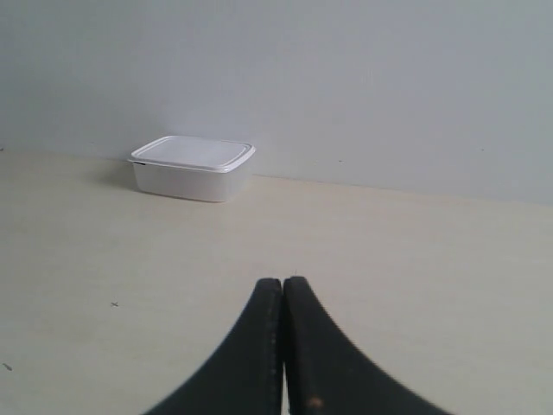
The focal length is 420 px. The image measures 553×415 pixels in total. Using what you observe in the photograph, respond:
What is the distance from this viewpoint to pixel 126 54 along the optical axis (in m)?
0.761

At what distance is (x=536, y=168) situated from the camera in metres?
0.648

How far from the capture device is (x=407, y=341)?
1.335 ft

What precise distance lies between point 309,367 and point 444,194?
692 millimetres

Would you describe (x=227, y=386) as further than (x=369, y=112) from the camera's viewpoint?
No

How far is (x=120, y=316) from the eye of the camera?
1.447ft

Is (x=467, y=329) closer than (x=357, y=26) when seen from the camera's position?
Yes

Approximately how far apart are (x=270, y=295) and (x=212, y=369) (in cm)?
3.1

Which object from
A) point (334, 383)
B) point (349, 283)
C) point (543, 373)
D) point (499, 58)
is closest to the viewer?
point (334, 383)

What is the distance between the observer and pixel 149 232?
1.965 feet

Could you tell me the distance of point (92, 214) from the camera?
648 millimetres

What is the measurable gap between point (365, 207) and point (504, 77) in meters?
0.267

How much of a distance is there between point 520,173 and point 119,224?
60.7cm

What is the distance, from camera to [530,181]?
660 millimetres

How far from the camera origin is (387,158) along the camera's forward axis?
2.322 feet

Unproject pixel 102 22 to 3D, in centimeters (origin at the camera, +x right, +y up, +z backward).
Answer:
(-30.0, 29.3, -74.6)

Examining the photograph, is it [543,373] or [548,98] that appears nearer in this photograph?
[543,373]

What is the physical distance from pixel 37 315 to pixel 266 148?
17.49 inches

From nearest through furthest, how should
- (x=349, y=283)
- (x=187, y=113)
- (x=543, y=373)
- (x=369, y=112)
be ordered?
(x=543, y=373)
(x=349, y=283)
(x=369, y=112)
(x=187, y=113)

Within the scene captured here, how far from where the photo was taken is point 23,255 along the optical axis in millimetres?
546

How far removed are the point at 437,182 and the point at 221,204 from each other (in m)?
0.355

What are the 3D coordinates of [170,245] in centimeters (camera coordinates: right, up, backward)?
(-13.9, -7.3, -56.8)

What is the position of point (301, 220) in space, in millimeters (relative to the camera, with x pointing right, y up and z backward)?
(38, -44, -630)
